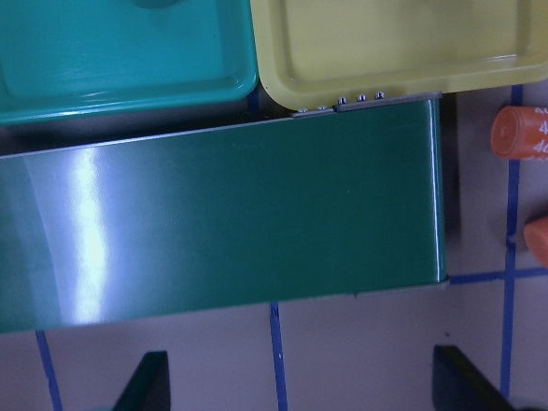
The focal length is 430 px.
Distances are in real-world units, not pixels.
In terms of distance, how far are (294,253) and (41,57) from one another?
28.2 cm

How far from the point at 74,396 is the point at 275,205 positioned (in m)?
0.32

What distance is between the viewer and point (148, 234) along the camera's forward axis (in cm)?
35.1

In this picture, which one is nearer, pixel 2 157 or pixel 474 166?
pixel 2 157

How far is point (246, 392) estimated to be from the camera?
1.536ft

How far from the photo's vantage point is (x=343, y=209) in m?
0.35

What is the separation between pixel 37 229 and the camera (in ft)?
1.14

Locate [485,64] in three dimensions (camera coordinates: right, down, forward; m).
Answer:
(0.183, -0.121, 0.377)

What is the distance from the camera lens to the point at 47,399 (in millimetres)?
468

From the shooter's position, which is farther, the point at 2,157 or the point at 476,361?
the point at 476,361

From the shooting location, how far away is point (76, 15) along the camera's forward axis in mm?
372

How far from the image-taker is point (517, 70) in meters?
0.36

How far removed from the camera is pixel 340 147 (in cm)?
33.7

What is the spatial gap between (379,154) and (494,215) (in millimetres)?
163

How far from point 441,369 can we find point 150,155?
263 millimetres

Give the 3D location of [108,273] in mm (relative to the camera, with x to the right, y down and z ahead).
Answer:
(-137, 56, 358)

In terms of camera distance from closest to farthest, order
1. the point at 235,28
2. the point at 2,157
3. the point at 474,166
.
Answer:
the point at 2,157
the point at 235,28
the point at 474,166

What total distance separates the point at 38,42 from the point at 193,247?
228mm

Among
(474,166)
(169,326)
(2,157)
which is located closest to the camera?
(2,157)

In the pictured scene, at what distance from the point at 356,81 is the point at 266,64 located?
81 mm

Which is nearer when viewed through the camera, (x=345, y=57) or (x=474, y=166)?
(x=345, y=57)

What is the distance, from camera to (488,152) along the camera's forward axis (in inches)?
16.05

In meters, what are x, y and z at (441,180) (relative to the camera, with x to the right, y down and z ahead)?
(0.132, -0.020, 0.346)
